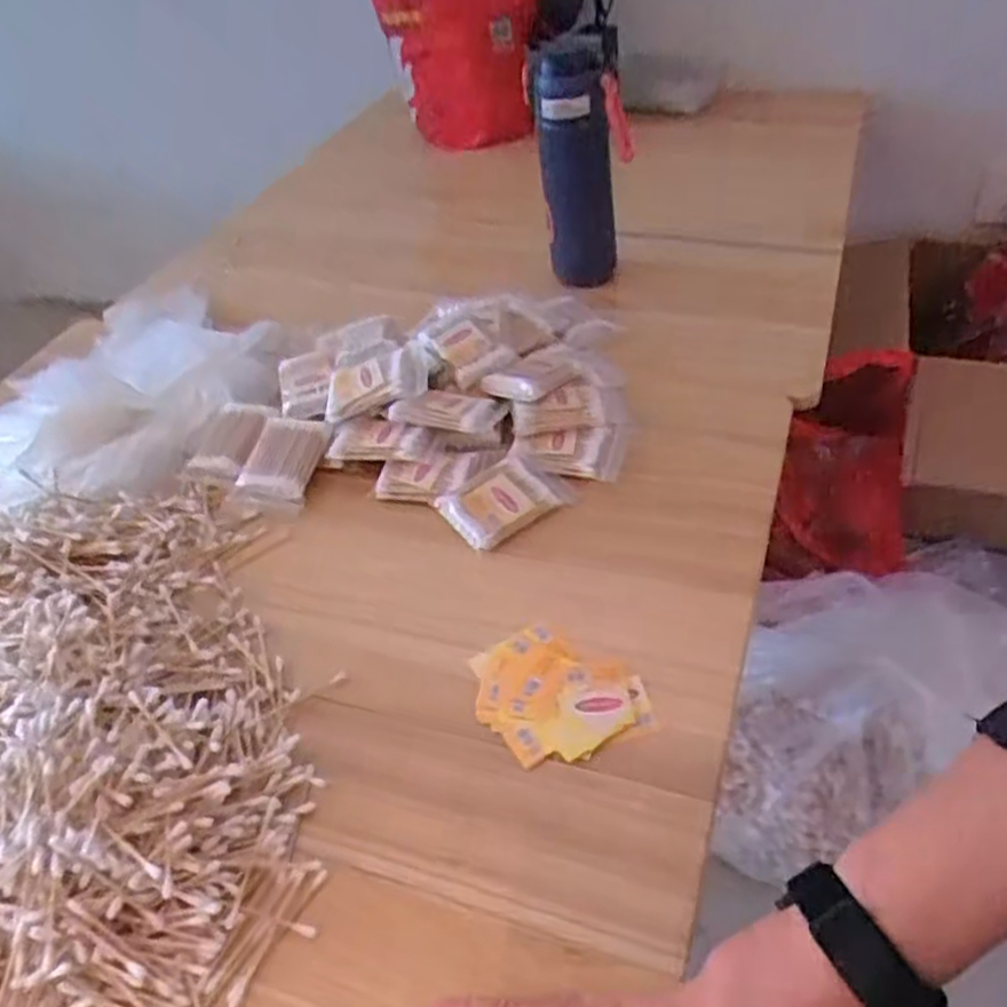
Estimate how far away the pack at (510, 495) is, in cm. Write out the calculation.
Endpoints: (460, 537), (553, 477)
Actual size ~ 8.4 cm
Size in pixels = sqrt((553 - 460)**2 + (537 - 477)**2) = 111 px
Focal length ~ 850 px
Distance from the camera = focal length * actual size / size in pixels = 850 * 8.4 / 111 = 64.3 cm
